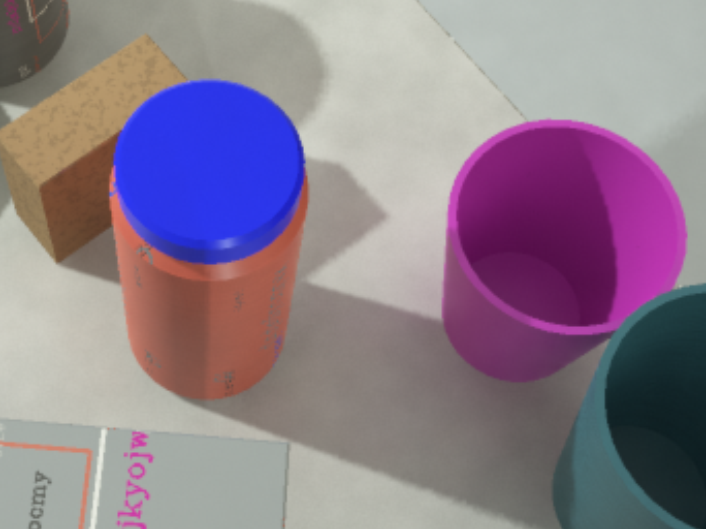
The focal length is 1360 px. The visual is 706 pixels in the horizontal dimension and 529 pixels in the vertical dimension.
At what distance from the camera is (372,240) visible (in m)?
0.561

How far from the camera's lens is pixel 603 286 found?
533 mm

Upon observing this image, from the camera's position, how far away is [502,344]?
49.4cm

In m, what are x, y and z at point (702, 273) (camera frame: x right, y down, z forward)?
(0.390, 0.011, 1.595)

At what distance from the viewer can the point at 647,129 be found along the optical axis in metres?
1.663

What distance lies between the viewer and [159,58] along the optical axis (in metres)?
0.504

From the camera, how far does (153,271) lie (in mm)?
417

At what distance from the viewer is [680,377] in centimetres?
49.9

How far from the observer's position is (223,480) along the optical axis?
335 millimetres

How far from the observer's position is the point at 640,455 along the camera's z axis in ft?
1.747
